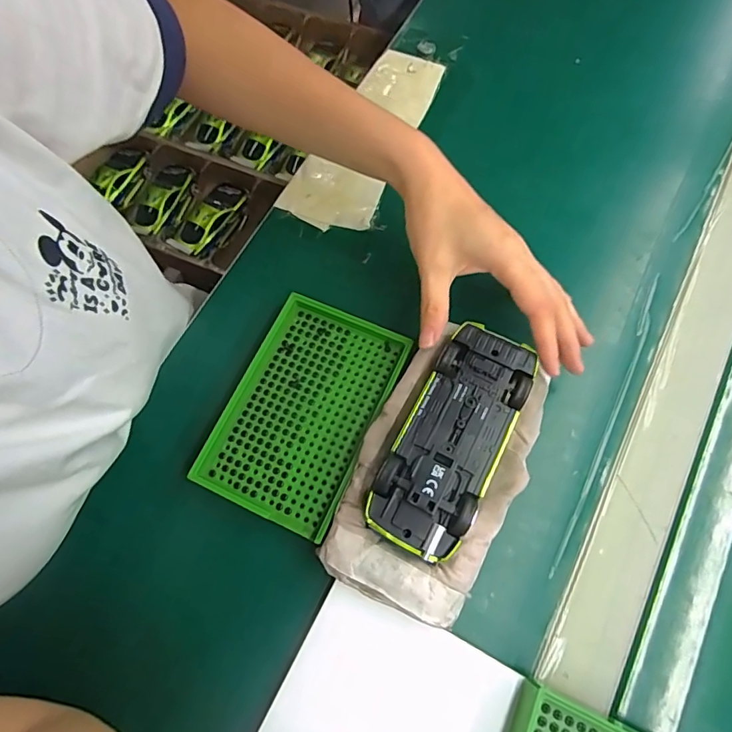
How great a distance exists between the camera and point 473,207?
280 mm

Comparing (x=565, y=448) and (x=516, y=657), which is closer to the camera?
(x=516, y=657)

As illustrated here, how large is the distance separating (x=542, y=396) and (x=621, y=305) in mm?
108

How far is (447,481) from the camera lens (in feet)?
0.83

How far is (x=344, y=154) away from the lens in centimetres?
31.4

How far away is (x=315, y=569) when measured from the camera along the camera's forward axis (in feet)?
0.93

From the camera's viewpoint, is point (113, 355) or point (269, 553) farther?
point (269, 553)

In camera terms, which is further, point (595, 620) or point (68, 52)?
point (595, 620)

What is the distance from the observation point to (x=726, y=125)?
0.40 metres

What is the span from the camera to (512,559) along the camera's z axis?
290 millimetres

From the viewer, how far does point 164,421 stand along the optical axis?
13.18 inches

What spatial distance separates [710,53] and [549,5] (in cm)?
32.3

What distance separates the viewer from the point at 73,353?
0.22 metres

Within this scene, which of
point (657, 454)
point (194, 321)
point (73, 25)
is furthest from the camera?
point (194, 321)

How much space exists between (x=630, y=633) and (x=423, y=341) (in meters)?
0.20

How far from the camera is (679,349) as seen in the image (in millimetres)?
328

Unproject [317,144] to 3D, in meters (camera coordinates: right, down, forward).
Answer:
(-0.032, -0.145, 0.318)

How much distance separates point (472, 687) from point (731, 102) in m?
0.49

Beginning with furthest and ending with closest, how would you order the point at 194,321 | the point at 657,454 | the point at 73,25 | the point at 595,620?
the point at 194,321 > the point at 657,454 > the point at 595,620 > the point at 73,25

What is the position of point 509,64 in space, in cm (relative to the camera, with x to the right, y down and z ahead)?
(22.0, -46.1, 74.4)

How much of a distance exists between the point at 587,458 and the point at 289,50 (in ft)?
1.05

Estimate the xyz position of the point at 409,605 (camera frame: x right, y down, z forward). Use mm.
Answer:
(23, 126, 256)

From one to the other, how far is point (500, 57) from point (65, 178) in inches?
28.40
